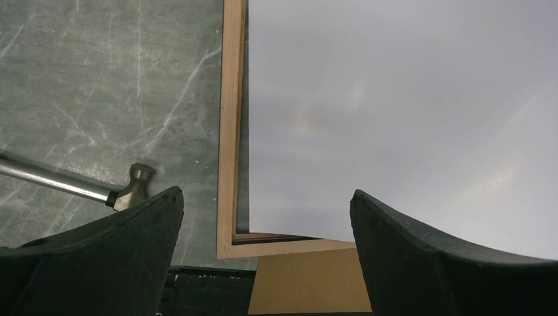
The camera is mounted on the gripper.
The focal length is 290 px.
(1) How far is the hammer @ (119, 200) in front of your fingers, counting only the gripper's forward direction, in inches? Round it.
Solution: 2 in.
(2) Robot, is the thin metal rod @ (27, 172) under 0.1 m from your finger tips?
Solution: No.
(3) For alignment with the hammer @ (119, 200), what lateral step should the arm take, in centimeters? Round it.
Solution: 14 cm left.
